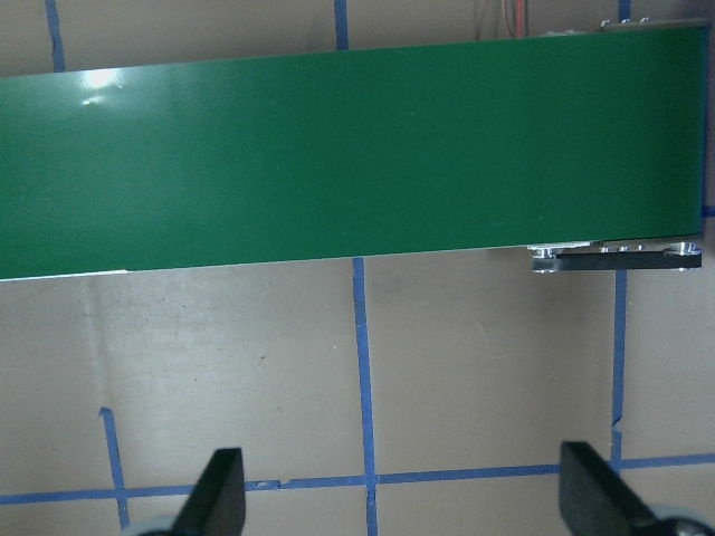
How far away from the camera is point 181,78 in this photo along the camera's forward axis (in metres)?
0.376

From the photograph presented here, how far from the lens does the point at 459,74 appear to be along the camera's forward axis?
0.372 m

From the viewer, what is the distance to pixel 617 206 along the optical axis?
388 millimetres

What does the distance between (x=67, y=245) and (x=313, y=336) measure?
0.702 ft

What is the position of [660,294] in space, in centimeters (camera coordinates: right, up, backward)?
(27.3, -2.4, -47.0)

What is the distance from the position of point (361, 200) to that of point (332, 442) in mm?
244

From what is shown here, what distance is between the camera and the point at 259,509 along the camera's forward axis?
1.664 feet

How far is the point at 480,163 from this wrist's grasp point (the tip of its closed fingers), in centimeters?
27.2

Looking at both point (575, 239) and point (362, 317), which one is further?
point (362, 317)

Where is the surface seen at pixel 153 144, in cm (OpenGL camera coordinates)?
(-15.3, 9.1, -38.5)

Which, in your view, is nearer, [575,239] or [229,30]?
[575,239]

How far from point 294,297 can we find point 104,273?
6.17 inches

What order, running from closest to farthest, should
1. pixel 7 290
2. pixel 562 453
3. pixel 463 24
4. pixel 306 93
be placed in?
pixel 562 453 < pixel 306 93 < pixel 463 24 < pixel 7 290

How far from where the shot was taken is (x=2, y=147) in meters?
0.384

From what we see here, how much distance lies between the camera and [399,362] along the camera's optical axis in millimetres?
482

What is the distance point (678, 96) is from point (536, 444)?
32.3 cm

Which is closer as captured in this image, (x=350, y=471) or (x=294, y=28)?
(x=294, y=28)

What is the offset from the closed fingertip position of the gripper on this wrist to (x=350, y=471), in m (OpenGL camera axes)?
(-0.021, -0.139, -0.340)

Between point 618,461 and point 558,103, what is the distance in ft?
1.132

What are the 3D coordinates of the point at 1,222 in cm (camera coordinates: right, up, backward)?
(-27.2, 3.4, -39.2)

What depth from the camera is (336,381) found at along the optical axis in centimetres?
48.5

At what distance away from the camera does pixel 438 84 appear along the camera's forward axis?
0.374 meters

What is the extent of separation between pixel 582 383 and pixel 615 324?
0.063 metres

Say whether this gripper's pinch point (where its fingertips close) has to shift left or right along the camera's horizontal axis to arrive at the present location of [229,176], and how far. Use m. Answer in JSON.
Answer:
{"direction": "left", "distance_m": 0.109}

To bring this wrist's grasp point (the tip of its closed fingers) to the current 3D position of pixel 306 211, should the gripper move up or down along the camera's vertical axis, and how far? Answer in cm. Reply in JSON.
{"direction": "up", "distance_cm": 10.0}

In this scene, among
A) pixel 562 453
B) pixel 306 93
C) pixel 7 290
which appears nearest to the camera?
pixel 562 453

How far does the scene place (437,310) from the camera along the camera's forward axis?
1.554 ft
